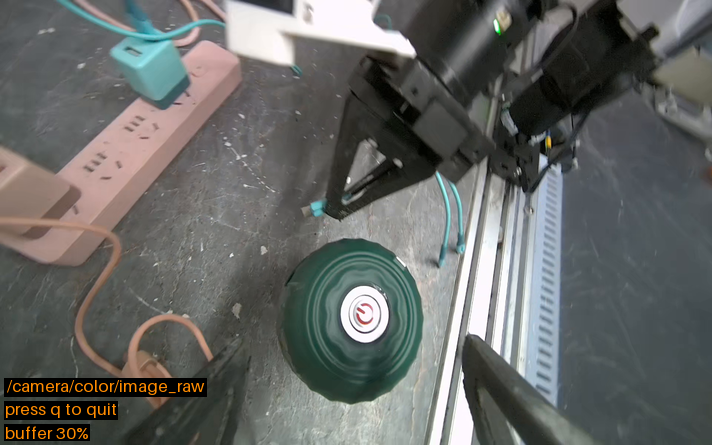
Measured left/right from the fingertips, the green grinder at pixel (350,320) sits 0.2 centimeters to the left.
